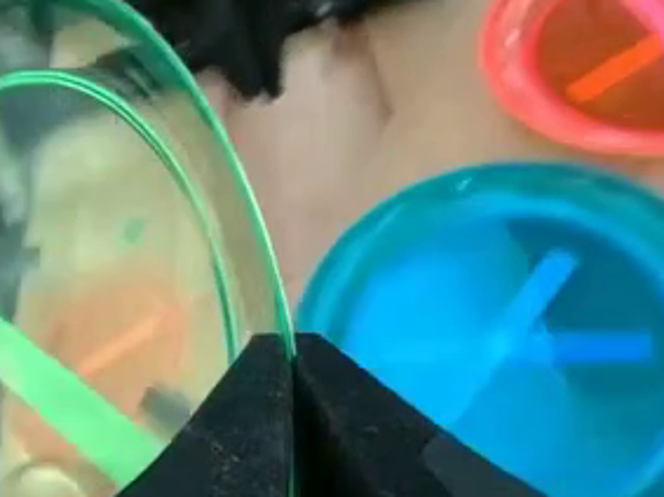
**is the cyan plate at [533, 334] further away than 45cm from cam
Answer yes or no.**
no

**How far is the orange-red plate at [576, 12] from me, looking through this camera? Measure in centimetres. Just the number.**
38.8

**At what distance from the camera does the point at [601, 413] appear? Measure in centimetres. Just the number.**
27.3

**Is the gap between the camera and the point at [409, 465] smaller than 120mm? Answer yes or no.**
yes

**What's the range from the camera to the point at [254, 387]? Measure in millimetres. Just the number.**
85

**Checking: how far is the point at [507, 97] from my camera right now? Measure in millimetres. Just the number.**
352

